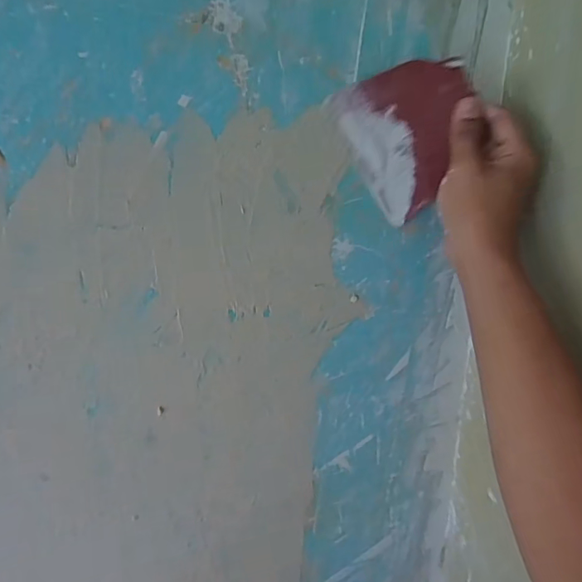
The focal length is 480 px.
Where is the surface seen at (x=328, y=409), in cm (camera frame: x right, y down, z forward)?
(3.5, 11.1, 44.8)

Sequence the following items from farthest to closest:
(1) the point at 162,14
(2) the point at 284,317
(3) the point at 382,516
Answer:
(3) the point at 382,516 > (2) the point at 284,317 > (1) the point at 162,14

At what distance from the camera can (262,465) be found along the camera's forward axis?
0.43 meters

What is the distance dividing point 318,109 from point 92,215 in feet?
0.60

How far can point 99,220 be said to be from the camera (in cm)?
32.9

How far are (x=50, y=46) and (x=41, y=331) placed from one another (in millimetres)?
184

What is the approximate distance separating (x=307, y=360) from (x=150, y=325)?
14.0 centimetres

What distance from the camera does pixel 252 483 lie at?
0.43 metres

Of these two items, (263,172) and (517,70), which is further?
(517,70)

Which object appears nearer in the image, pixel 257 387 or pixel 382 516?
pixel 257 387

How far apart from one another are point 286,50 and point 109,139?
0.14 m

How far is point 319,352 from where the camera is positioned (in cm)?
42.7

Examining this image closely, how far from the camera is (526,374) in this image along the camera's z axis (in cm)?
33.5

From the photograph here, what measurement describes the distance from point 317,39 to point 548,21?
19.0 cm

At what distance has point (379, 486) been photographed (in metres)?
0.50

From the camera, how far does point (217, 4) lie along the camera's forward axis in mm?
320

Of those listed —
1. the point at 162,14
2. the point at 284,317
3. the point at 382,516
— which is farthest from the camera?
the point at 382,516

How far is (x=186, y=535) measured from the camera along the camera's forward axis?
0.42 meters

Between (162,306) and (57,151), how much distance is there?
0.13 metres

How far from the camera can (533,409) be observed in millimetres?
330

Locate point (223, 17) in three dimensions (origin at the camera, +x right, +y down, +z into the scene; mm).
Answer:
(-46, -187, 324)

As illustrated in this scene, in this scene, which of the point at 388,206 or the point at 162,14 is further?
the point at 388,206

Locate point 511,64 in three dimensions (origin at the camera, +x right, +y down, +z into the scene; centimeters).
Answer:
(19.1, -19.6, 40.8)
